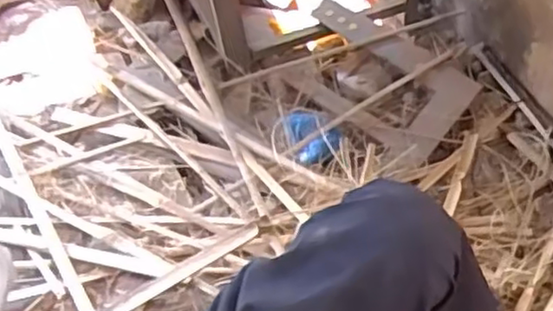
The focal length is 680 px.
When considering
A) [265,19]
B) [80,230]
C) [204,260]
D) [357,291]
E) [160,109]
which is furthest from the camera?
[265,19]

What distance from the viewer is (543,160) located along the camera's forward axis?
1.182 meters

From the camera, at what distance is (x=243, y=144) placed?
4.076 feet

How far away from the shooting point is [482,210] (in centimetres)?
113.9

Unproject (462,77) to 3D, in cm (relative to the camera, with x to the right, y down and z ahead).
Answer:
(35.3, -14.9, 126.7)

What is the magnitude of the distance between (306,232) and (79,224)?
2.503 feet

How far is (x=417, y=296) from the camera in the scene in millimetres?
509

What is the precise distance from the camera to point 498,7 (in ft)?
4.149

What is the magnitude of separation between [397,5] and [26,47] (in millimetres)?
786

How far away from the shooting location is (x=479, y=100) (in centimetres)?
128.6

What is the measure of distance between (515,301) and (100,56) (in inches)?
37.49

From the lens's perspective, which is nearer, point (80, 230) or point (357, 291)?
point (357, 291)

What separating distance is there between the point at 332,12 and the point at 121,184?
0.541 metres

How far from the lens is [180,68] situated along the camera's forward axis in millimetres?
1370

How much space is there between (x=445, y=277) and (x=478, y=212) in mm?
663

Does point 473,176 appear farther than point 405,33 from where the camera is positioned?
No

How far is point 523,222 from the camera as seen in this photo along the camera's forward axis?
1.113m

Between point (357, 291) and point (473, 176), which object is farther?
point (473, 176)

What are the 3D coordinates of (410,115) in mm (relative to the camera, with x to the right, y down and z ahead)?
(261, -78, 1305)

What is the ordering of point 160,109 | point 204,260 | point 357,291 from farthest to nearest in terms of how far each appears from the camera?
point 160,109 → point 204,260 → point 357,291

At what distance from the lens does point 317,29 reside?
141.8cm

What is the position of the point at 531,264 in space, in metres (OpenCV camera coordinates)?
(0.407, 0.174, 1.041)

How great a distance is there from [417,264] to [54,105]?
1058mm
